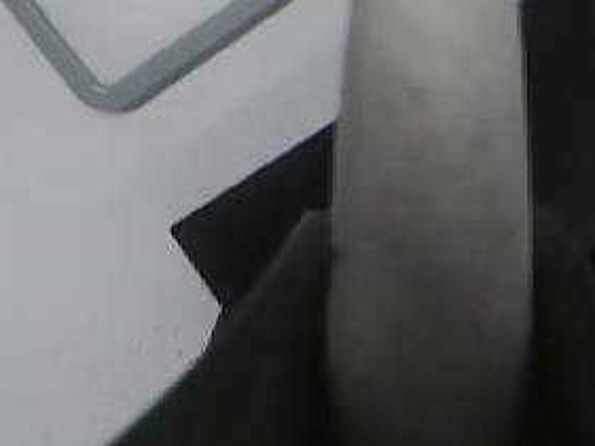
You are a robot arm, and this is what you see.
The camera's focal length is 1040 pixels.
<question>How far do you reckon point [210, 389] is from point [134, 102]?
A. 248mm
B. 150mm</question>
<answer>A</answer>
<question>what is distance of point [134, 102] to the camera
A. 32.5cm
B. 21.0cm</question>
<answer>A</answer>
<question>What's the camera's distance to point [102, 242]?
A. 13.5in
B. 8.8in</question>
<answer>A</answer>
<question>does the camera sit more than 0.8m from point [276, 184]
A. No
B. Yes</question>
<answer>A</answer>
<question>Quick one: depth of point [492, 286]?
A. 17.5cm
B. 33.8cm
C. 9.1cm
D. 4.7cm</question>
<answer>C</answer>
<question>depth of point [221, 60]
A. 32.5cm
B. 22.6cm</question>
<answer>A</answer>
